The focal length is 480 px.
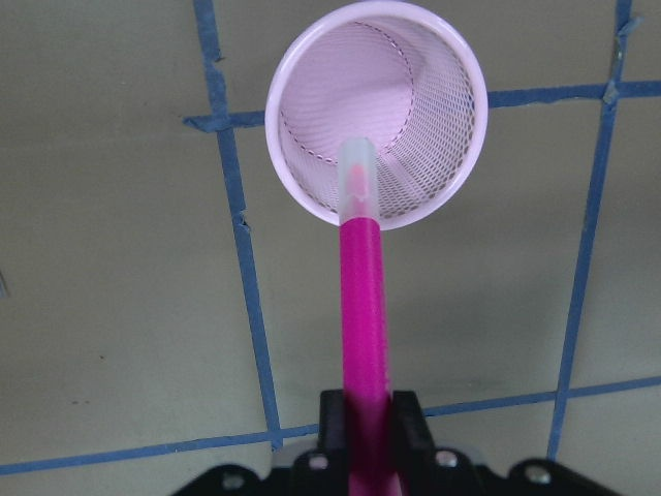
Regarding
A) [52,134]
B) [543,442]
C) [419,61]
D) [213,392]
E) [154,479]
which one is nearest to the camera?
[419,61]

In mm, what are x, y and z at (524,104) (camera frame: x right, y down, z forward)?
(118, -88, 296)

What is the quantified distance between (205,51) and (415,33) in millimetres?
122

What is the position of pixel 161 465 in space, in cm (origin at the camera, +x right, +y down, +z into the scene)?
(-13.8, 17.5, 38.6)

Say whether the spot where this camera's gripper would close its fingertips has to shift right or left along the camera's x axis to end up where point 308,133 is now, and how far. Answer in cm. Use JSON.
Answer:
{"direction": "left", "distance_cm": 2.6}

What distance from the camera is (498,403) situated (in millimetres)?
398

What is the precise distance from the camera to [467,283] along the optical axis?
346mm

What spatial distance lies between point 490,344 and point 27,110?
34.5 cm

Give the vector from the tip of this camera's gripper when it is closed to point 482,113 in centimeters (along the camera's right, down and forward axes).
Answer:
(5.0, -11.3, 3.6)

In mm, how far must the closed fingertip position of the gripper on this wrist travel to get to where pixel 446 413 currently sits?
263

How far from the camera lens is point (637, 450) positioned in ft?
1.451

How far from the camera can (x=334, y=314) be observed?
34.4 cm

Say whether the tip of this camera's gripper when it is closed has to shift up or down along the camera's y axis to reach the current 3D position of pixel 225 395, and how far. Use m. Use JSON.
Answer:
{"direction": "down", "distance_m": 0.054}

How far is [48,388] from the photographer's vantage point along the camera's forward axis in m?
0.343

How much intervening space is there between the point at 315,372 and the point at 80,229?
0.190 m

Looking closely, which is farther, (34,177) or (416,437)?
(34,177)

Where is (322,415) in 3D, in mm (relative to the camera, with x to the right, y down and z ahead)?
(-3, 49, 141)

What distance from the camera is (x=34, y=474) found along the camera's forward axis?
0.376 meters

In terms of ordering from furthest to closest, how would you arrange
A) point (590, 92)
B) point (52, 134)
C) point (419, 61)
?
point (590, 92)
point (52, 134)
point (419, 61)

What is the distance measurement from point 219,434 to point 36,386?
0.137 metres

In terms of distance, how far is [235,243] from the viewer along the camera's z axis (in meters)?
0.313

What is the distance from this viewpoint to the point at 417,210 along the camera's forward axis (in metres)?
0.211

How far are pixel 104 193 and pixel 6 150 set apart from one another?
0.057 metres

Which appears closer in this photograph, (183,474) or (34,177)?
(34,177)

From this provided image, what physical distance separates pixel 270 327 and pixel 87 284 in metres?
0.124

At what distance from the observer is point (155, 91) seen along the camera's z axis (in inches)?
10.61
